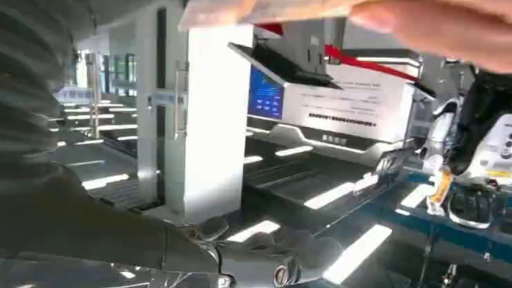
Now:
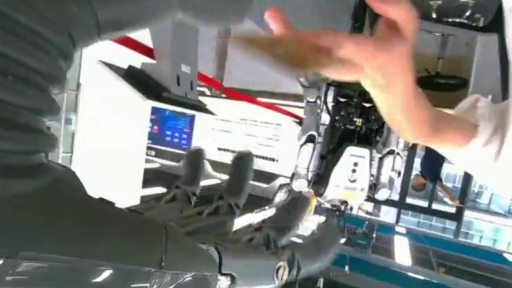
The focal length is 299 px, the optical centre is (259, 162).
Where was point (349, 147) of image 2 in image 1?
[504, 116]
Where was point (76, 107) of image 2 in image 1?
[186, 86]
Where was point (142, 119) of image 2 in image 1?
[241, 92]
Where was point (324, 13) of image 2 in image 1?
out of view
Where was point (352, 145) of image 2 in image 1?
[508, 113]
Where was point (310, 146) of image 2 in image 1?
[449, 116]
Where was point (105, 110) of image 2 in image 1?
[209, 86]
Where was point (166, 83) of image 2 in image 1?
[296, 60]
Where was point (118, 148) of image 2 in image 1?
[222, 122]
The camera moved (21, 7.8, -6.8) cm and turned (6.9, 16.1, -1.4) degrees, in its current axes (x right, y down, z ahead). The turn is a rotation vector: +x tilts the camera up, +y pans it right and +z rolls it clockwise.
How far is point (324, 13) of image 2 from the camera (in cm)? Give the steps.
Same point in image 1: out of view, so can't triangulate
Estimated depth: about 259.3 cm
